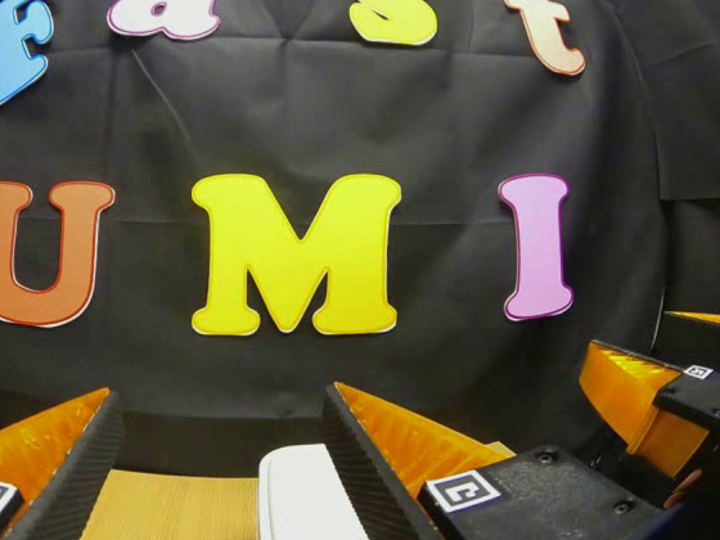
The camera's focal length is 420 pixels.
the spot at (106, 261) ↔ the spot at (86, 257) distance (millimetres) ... 32
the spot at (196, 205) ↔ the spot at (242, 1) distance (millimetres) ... 469
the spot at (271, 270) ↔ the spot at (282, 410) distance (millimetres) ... 246
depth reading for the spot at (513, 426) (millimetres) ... 742
